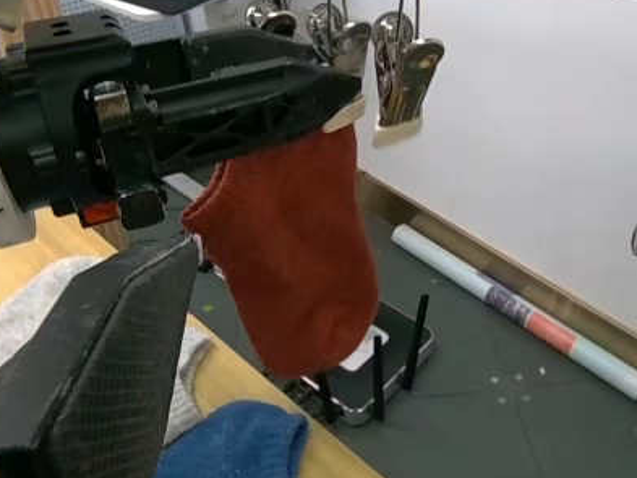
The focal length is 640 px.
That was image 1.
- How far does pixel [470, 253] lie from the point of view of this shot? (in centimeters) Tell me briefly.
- Maybe 128.0 cm.
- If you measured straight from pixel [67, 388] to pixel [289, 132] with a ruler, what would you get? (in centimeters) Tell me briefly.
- That's roughly 14.5 cm.
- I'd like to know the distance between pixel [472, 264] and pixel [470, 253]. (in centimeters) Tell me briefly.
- About 2.4 cm.
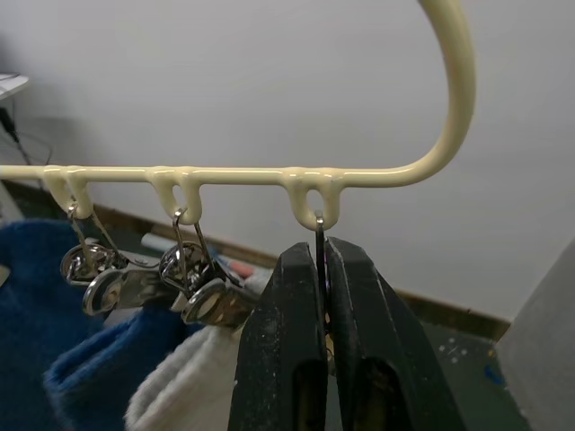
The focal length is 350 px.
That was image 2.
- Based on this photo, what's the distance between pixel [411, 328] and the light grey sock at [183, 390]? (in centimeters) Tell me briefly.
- Roughly 7.9 cm in a straight line.
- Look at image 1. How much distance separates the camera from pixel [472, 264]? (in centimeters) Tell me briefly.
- About 128.3 cm.
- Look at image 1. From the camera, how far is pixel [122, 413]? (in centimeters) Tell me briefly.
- Roughly 7.7 cm.
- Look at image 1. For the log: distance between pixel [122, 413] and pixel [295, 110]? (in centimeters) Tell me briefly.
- That's roughly 13.6 cm.
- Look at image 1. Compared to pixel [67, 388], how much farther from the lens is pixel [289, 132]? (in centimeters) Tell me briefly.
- Depth difference is 13.6 cm.
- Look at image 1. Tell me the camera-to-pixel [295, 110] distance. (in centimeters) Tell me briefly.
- 19.8 cm, roughly.
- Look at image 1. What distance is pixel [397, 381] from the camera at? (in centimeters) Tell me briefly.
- The depth is 104.0 cm.
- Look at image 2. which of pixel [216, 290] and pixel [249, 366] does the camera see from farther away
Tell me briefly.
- Pixel [216, 290], I'd say.
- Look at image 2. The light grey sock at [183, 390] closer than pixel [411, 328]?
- no
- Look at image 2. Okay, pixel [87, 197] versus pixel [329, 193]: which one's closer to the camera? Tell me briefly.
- Pixel [329, 193] is closer.
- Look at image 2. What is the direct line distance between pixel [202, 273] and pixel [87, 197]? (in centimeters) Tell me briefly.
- Roughly 5.0 cm.
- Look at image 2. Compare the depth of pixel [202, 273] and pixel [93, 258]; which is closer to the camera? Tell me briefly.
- Pixel [202, 273] is nearer.
